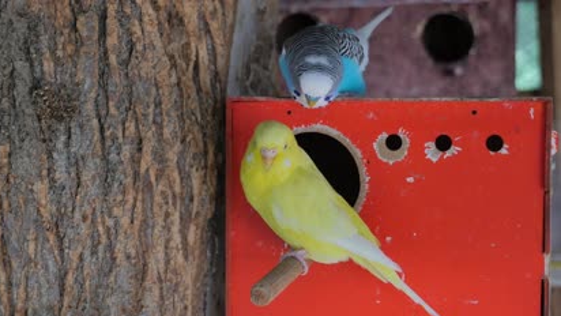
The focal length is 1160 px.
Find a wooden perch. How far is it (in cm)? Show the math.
Pixel: (275, 281)
Endpoints: (252, 303), (309, 262)
Apparent size = sqrt((309 - 252)^2 + (303 - 262)^2) = 70 px
True size: about 4.4 cm
Distance from the camera = focal length * true size / apparent size = 1160 * 4.4 / 70 = 72.9 cm
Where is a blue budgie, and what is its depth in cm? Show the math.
Pixel: (327, 61)
Endpoints: (287, 86), (392, 8)
Apparent size = sqrt((392 - 287)^2 + (86 - 8)^2) = 131 px
True size: about 9.4 cm
Distance from the camera = focal length * true size / apparent size = 1160 * 9.4 / 131 = 83.2 cm
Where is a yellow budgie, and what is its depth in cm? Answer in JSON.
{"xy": [311, 209], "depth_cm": 75.0}
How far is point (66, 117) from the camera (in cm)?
76.4
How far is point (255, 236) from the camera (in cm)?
80.6
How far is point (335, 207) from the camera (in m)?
0.754
